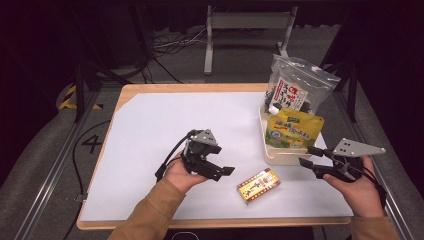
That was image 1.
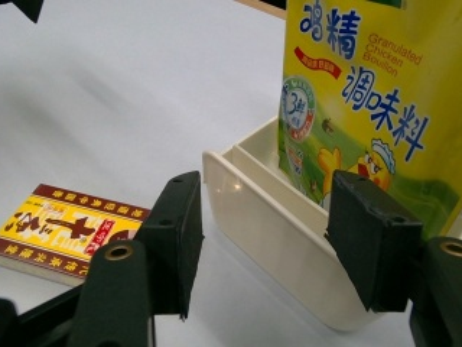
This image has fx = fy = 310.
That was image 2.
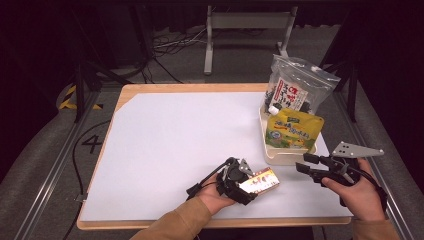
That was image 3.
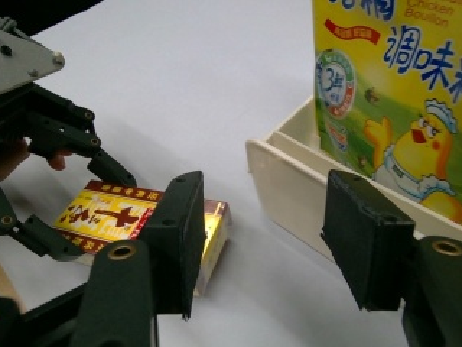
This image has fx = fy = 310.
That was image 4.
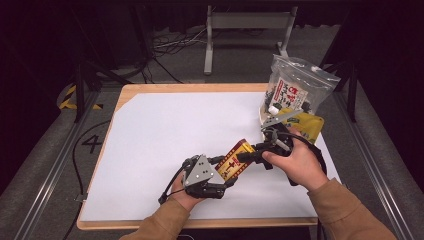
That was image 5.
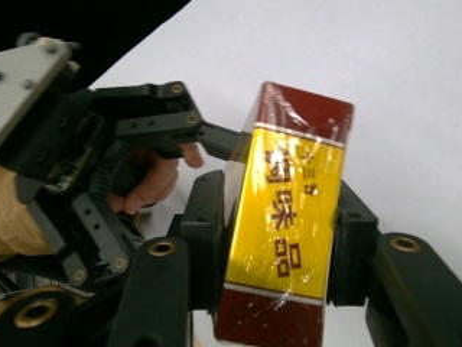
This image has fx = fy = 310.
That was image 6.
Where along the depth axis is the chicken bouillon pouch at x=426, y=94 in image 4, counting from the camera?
Around 130 millimeters
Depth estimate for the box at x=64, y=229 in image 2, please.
Around 216 millimeters
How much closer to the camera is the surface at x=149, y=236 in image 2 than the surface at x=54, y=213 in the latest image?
95 millimeters
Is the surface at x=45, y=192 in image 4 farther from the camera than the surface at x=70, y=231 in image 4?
Yes
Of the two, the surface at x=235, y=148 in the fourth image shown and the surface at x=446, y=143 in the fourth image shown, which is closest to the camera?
The surface at x=446, y=143 in the fourth image shown
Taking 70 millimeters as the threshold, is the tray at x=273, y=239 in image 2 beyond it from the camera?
Yes
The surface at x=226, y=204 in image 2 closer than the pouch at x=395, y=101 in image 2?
No
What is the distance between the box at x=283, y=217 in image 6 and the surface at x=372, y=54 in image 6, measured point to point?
Around 297 millimeters
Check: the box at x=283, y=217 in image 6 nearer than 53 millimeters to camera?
No
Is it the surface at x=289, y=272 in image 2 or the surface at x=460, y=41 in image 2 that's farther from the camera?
The surface at x=289, y=272 in image 2
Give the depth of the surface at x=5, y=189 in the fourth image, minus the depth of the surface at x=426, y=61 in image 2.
202 millimeters
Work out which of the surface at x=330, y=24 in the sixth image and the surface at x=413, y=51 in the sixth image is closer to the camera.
The surface at x=413, y=51 in the sixth image
